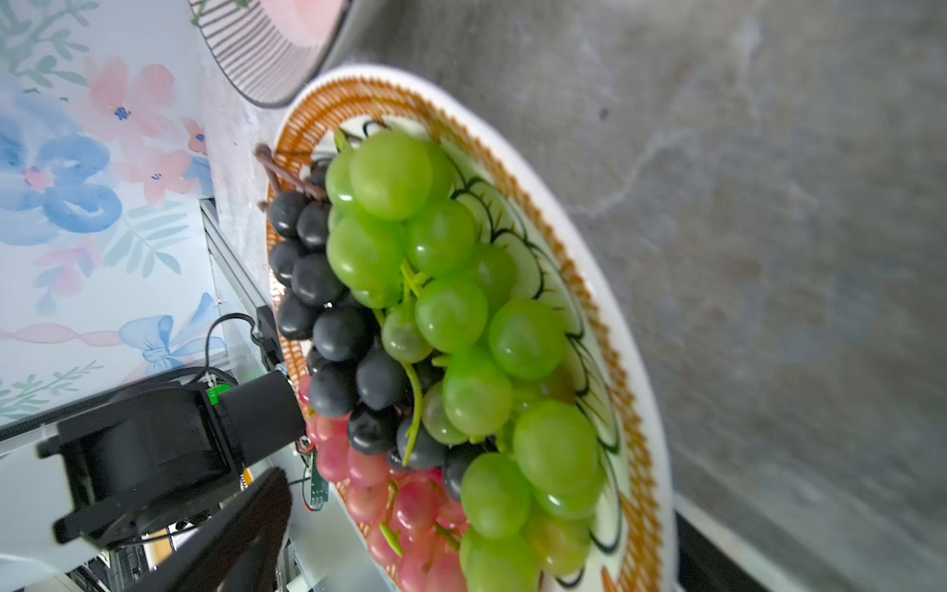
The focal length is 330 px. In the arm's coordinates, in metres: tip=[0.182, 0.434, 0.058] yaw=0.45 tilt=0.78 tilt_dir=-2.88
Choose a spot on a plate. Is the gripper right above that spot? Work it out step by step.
Plate: pixel (360, 99)
Going straight down, the gripper lands at: (538, 411)
Error right in the picture ≈ -0.045 m
Error up in the picture ≈ 0.098 m
Picture right, in the arm's axes = (cos(yaw), sin(yaw)) = (cos(0.45), sin(0.45)) = (0.900, 0.435)
Picture up, in the arm's axes = (-sin(yaw), cos(yaw)) = (-0.435, 0.900)
Move = error right × picture right + error up × picture up = -0.045 × (0.900, 0.435) + 0.098 × (-0.435, 0.900) = (-0.083, 0.069) m
New position = tip + move = (0.182, 0.434) + (-0.083, 0.069) = (0.099, 0.503) m
Length of the move = √((-0.083)² + 0.069²) = 0.108 m
Lined up (within 0.02 m)? 0.108 ≥ 0.02, so no
